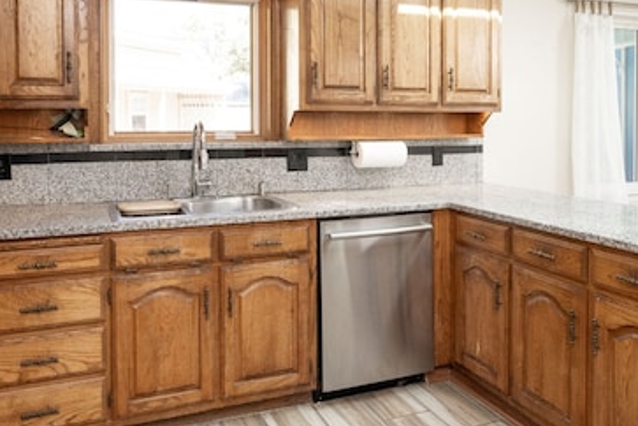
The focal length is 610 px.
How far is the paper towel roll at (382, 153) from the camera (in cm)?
327.5
